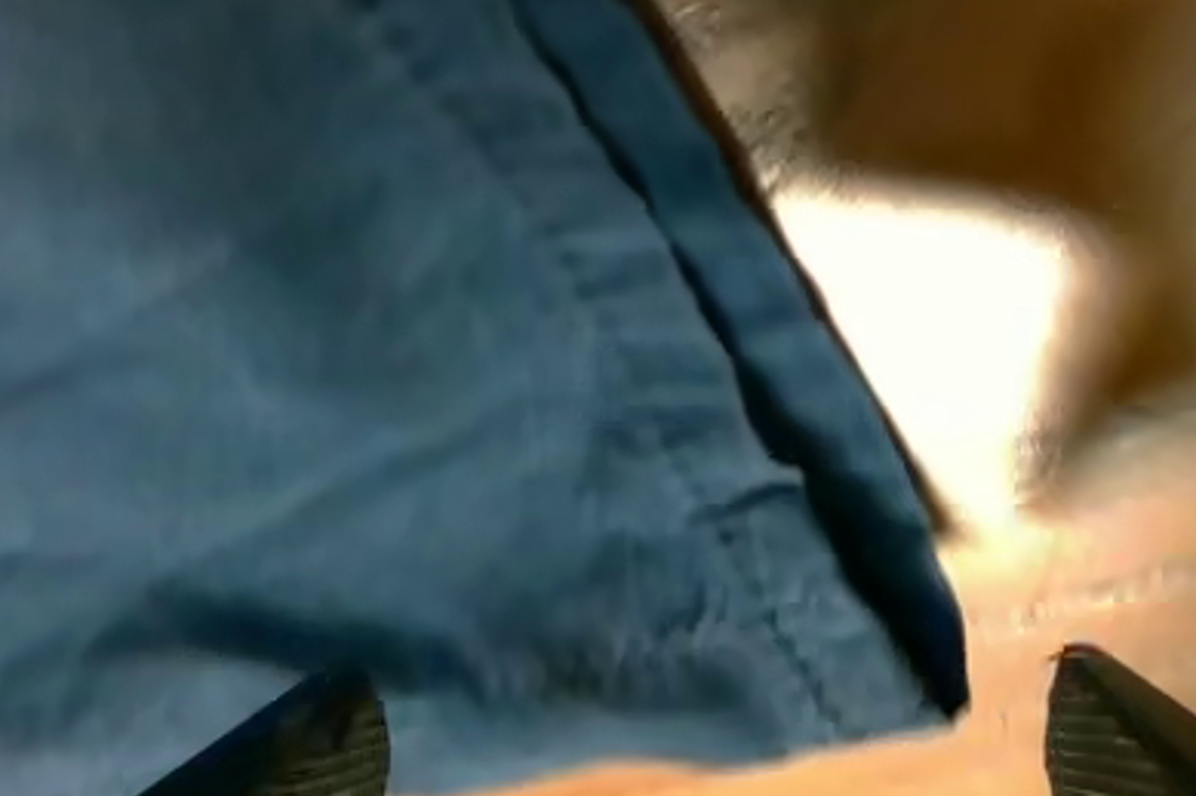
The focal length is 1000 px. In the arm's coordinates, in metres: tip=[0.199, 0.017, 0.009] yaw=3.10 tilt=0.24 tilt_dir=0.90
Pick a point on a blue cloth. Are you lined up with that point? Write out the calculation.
Blue cloth: at (293, 358)
Where the gripper would land: (735, 575)
Gap right in the picture ≈ -0.049 m
Gap up in the picture ≈ 0.021 m
Picture right, in the arm's axes = (cos(yaw), sin(yaw)) = (cos(3.10), sin(3.10)) = (-0.999, 0.042)
Picture up, in the arm's axes = (-sin(yaw), cos(yaw)) = (-0.042, -0.999)
Move = gap right * picture right + gap up * picture up = -0.049 * (-0.999, 0.042) + 0.021 * (-0.042, -0.999) = (0.048, -0.023) m
Goal = tip + move = (0.199, 0.017) + (0.048, -0.023) = (0.247, -0.006) m
Length of the move = sqrt(0.048^2 + (-0.023)^2) = 0.053 m
Lined up (within 0.02 m)? 0.053 >= 0.02, so no
